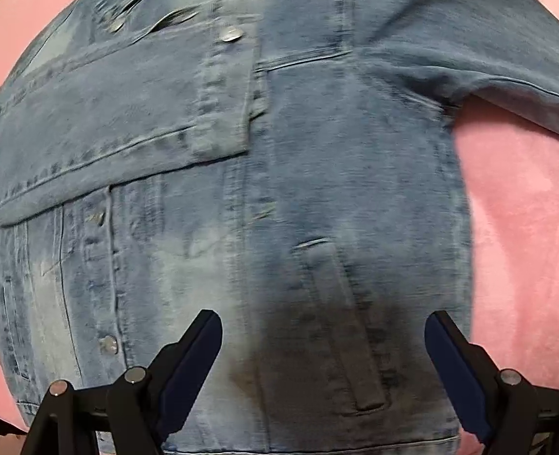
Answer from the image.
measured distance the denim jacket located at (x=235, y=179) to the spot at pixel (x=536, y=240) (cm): 23.3
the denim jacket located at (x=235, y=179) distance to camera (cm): 20.5
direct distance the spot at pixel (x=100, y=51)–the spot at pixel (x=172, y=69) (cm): 11.2
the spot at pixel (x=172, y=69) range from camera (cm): 21.6
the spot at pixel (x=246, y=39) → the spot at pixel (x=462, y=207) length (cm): 20.7
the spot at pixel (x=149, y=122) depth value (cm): 21.6
